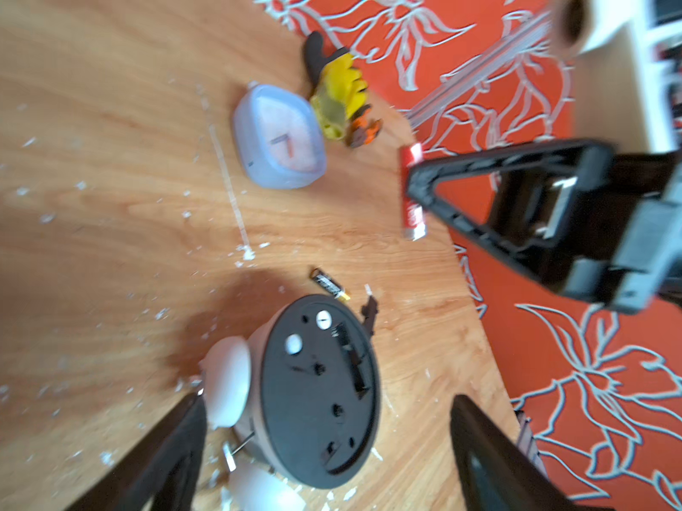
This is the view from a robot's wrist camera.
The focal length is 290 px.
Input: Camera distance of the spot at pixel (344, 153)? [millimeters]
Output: 444 mm
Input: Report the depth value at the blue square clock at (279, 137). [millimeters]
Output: 283 mm
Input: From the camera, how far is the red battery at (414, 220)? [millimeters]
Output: 160 mm
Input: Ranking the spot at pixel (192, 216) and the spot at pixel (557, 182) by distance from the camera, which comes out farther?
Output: The spot at pixel (192, 216)
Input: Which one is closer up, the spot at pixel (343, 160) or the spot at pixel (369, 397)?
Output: The spot at pixel (369, 397)
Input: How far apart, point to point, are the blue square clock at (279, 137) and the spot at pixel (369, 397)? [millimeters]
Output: 237 mm
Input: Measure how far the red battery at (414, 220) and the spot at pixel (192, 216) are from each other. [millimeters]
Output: 173 mm
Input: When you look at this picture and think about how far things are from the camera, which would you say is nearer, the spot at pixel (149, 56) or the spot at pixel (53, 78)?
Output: The spot at pixel (53, 78)
